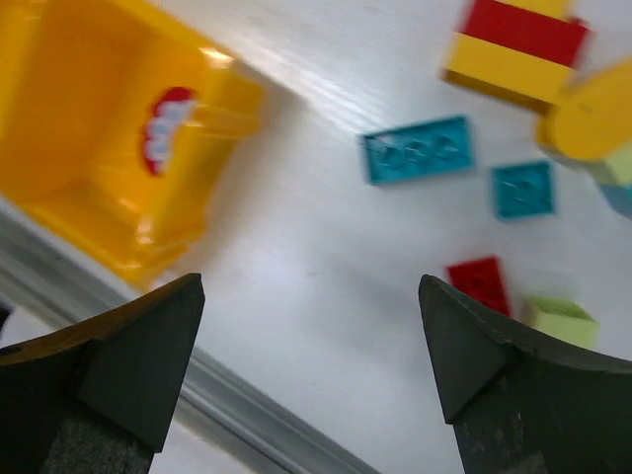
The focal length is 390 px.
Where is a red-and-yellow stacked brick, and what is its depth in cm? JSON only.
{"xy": [518, 44], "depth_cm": 20.0}
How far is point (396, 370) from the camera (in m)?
0.283
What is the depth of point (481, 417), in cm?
9.0
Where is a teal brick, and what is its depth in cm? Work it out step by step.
Pixel: (417, 150)
Endpoints: (365, 161), (470, 141)
Apparent size = sqrt((470 - 365)^2 + (161 - 141)^2) = 107 px
True size: about 6.2 cm
Depth = focal length * true size / apparent size = 390 * 6.2 / 107 = 22.6 cm
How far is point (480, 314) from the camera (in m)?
0.101
